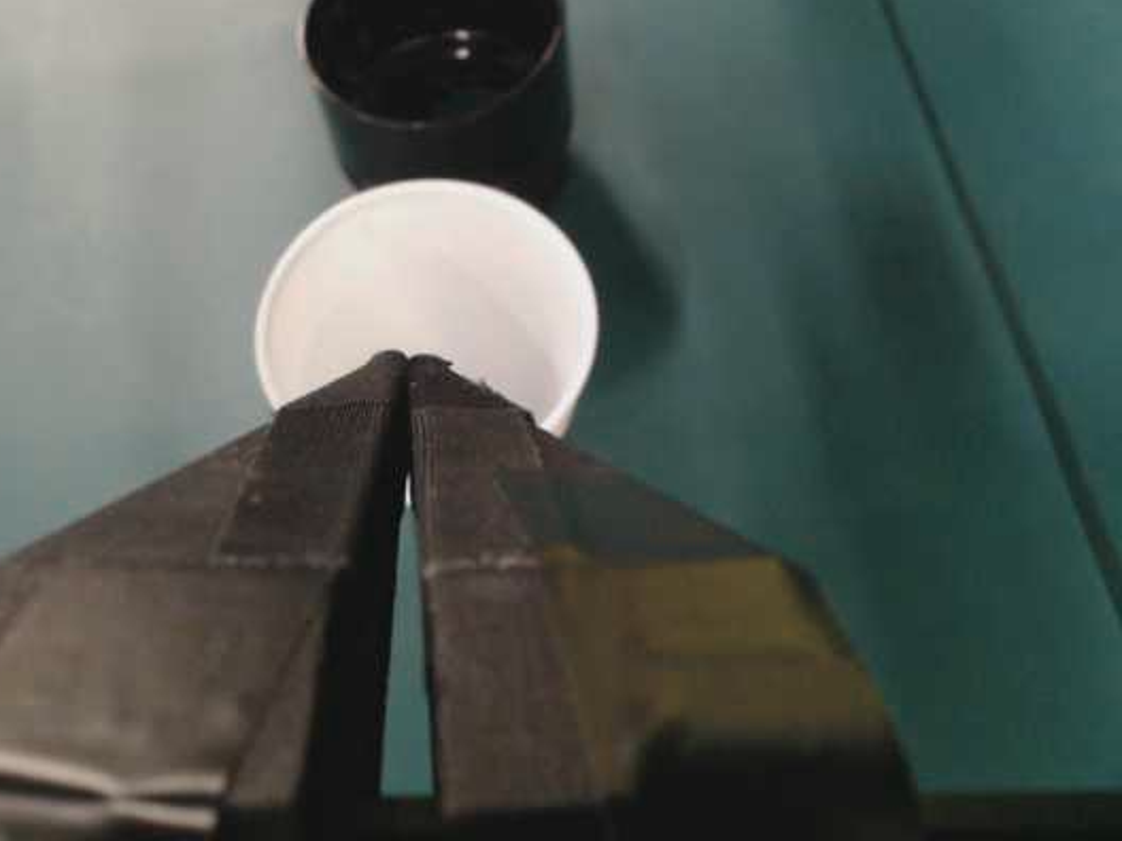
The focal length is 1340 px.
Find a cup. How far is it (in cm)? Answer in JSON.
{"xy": [434, 28], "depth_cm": 40.5}
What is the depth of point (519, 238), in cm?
31.4
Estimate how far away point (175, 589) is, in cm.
6.5
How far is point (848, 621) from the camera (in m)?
0.329
